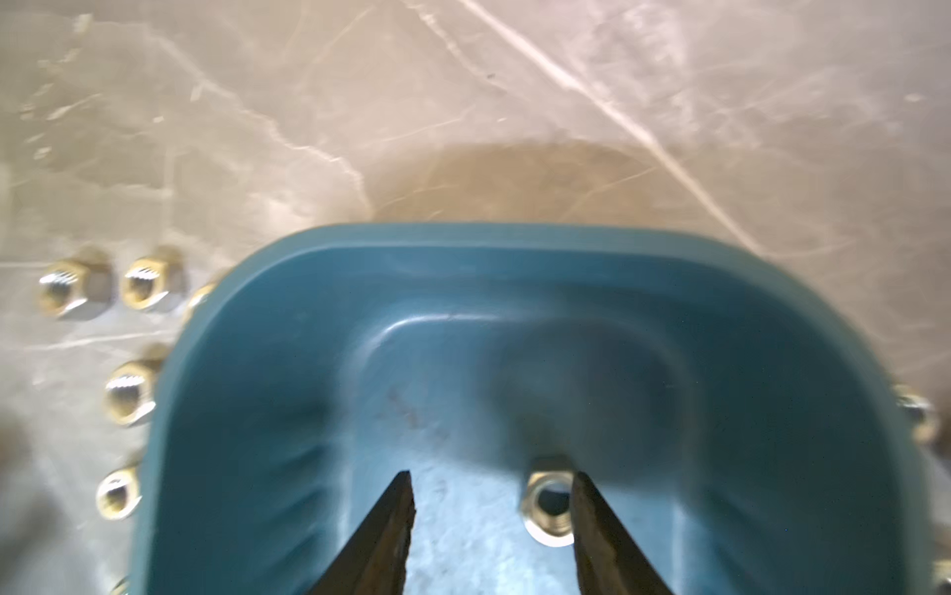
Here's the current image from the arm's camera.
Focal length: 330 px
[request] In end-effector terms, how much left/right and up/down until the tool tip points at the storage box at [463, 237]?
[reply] 0.6cm left, 6.6cm up
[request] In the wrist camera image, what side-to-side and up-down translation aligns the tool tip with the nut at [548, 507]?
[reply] 2.3cm right, 3.6cm down
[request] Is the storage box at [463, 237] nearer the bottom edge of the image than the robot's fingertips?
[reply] no
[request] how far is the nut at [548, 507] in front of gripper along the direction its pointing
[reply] 1.9cm
